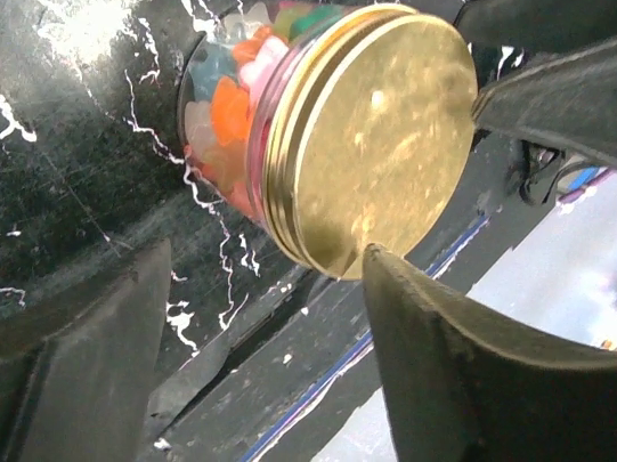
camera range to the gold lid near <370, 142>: 139 mm.
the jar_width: 100 mm.
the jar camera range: 122 mm.
